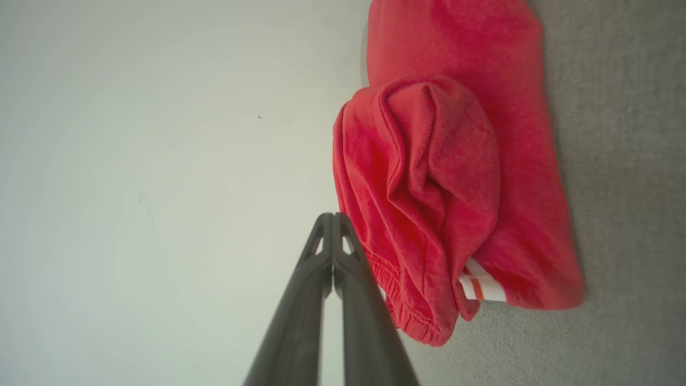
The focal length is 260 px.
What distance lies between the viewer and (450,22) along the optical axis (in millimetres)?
150

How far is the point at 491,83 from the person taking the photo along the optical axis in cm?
14.2

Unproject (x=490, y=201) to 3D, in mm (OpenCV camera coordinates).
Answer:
(74, 5, 130)

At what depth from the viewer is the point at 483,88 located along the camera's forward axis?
14.4 cm

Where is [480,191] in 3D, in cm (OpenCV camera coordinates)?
(6.8, 0.0, 12.9)

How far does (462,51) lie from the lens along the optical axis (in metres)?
0.148

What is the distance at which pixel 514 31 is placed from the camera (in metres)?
0.136

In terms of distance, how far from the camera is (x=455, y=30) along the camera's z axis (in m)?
0.149

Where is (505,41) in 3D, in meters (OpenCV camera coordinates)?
(0.088, -0.081, 0.138)

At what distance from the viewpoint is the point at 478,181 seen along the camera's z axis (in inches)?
5.06

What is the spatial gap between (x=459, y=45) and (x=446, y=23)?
17 mm

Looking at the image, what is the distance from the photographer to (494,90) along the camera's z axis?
0.142 meters

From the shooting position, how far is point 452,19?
0.149 metres
